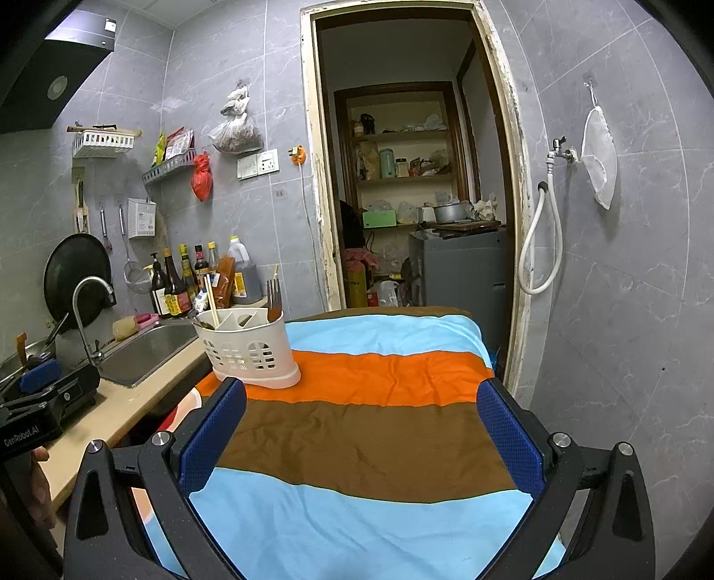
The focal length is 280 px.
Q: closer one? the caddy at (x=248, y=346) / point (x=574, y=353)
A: The caddy at (x=248, y=346).
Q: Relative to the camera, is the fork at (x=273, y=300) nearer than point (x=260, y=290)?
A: Yes.
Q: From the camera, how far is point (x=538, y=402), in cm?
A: 94.5 cm.
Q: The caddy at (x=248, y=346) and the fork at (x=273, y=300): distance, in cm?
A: 9.4 cm.
